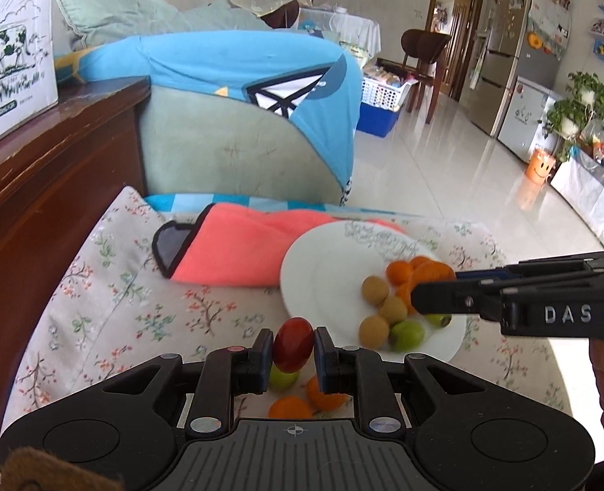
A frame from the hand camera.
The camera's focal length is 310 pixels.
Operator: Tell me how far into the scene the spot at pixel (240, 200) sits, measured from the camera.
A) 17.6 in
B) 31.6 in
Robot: A) 17.6 in
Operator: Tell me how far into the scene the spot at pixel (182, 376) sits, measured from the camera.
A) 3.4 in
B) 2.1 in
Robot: A) 3.4 in
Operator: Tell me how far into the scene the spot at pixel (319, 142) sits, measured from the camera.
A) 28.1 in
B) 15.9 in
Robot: B) 15.9 in
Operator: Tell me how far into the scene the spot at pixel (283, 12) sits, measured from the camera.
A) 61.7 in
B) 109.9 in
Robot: A) 61.7 in
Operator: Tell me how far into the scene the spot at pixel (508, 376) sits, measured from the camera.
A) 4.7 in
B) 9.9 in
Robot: B) 9.9 in
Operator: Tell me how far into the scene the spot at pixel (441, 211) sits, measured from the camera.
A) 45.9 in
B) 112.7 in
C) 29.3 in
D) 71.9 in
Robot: A) 45.9 in
